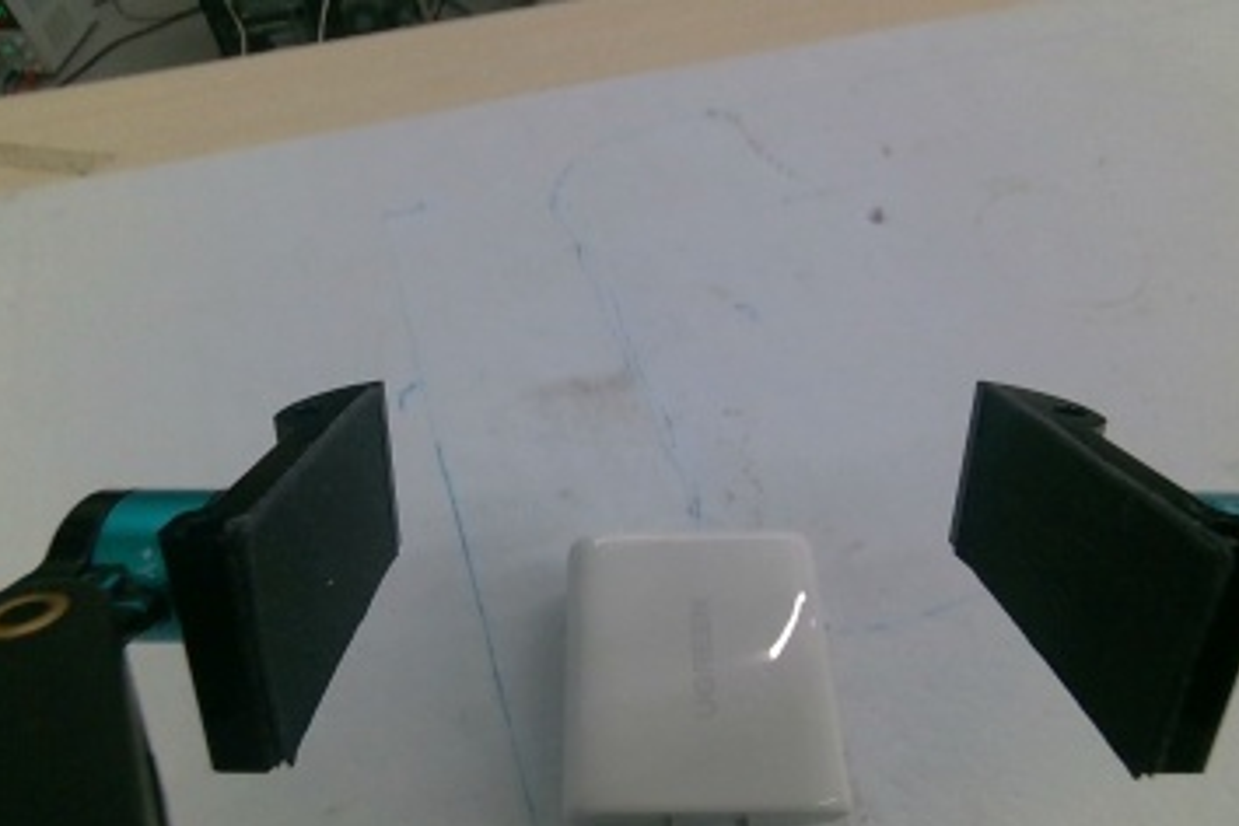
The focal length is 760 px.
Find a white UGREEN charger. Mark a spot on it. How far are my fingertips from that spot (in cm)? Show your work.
Where the fingertips would meet: pixel (674, 470), depth ≈ 11.4 cm
White UGREEN charger: pixel (705, 726), depth ≈ 12.5 cm
Ahead = object depth - fingertip depth = 12.5 - 11.4 = 1.1 cm
Right of the fingertips ≈ 0.6 cm
Down from the fingertips ≈ 4.3 cm
Distance = sqrt(ahead^2 + right^2 + down^2) = sqrt(1.1^2 + 0.6^2 + 4.3^2) = 4.5 cm
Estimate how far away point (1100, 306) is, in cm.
21.6
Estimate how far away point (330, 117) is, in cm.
28.3
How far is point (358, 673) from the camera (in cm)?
15.8
